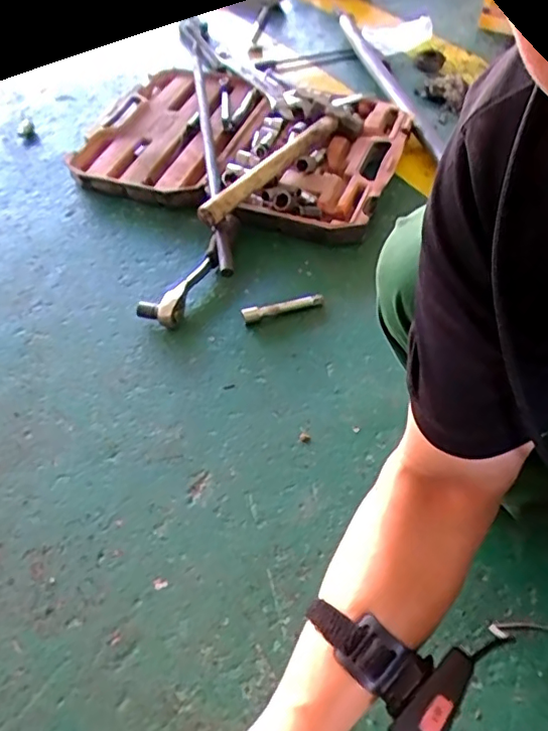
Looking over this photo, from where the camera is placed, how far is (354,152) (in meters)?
1.015

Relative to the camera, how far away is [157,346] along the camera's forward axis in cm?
81.8

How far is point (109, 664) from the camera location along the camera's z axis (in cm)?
56.4

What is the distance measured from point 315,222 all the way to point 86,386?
438 millimetres

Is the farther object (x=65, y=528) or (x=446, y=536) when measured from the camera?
(x=65, y=528)

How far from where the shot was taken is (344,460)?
696mm

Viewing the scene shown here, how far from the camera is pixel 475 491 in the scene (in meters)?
0.377

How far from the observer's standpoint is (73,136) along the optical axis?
117.6cm

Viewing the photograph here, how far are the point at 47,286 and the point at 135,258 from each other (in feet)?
0.477

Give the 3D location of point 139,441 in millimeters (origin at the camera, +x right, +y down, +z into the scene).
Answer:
(-172, 97, 721)

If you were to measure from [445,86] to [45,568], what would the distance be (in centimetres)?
116.3

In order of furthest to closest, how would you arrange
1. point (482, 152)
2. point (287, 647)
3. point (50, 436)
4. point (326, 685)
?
point (50, 436) → point (287, 647) → point (326, 685) → point (482, 152)

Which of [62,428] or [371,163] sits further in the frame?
[371,163]

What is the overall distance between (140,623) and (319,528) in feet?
0.710

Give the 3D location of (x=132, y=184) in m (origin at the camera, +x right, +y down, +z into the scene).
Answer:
(-0.261, -0.334, 1.040)

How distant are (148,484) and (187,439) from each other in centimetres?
7.5

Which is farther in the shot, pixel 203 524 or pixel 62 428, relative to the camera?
pixel 62 428

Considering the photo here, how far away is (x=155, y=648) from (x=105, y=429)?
277mm

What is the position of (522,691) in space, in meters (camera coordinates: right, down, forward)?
(0.237, 0.311, 0.538)

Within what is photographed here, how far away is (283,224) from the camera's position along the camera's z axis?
0.952 metres

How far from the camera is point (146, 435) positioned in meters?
0.726

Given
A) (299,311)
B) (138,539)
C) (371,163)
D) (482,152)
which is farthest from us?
(371,163)

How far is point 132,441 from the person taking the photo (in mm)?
721
